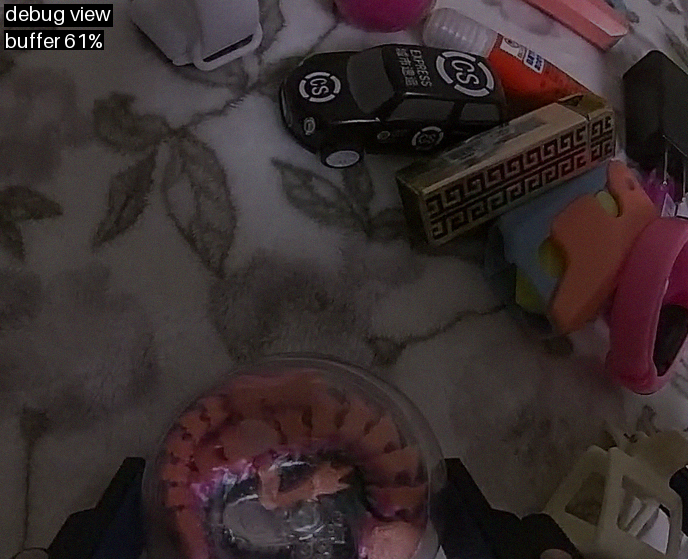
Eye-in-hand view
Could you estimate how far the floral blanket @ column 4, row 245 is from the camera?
113 mm

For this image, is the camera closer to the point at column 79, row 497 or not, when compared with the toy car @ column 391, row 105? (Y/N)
Y

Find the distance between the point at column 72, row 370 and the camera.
111 mm

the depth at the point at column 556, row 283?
129 mm

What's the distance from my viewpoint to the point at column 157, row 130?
134 mm

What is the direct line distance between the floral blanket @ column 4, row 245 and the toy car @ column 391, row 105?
118 mm

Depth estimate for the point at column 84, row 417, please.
109 mm

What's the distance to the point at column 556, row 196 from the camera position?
137 mm

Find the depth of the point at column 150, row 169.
130 mm

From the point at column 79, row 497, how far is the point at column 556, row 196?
163 mm

